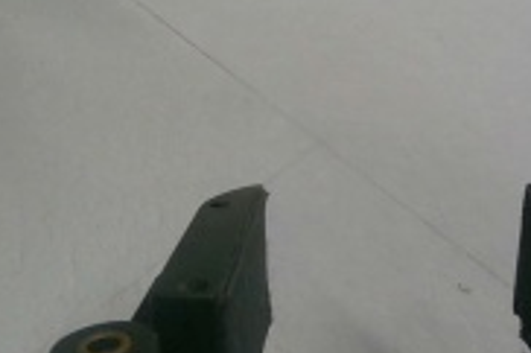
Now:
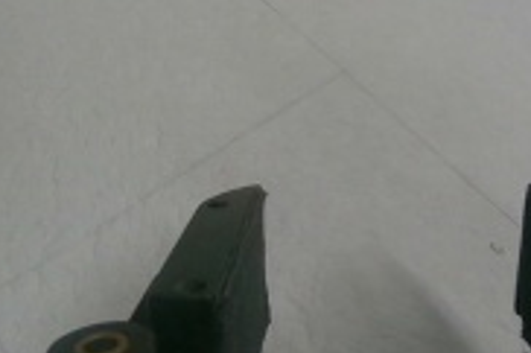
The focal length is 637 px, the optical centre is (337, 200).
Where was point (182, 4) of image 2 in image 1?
[176, 97]
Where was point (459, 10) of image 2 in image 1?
[423, 77]
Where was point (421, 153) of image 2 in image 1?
[392, 208]
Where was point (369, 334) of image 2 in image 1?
out of view
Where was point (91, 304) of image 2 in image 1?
out of view
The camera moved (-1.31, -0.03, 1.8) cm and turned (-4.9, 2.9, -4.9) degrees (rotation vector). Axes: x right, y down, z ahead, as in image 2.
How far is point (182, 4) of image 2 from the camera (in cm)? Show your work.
Same point in image 1: (176, 97)
Lens distortion: small
Without the rotation = (176, 97) rotated by (4.9, -2.9, 4.9) degrees = (150, 23)
Parallax in x = 150 - 182 = -32 px
Pixels from centre = 150 - 337 = -187 px
Depth = (focal length · move right - pixels from centre · move ahead) / parallax = (637 · (-1.31) - (-187) · 1.8) / (-32) = (-834.47 - (-336.6)) / (-32) = -497.87 / (-32) = 15.6 cm
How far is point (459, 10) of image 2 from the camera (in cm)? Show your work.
Same point in image 1: (423, 77)
Lens distortion: small
Without the rotation = (423, 77) rotated by (4.9, -2.9, 4.9) degrees = (404, 27)
Parallax in x = 404 - 459 = -55 px
Pixels from centre = 404 - 337 = 67 px
Depth = (focal length · move right - pixels from centre · move ahead) / parallax = (637 · (-1.31) - 67 · 1.8) / (-55) = (-834.47 - 120.6) / (-55) = -955.07 / (-55) = 17.4 cm
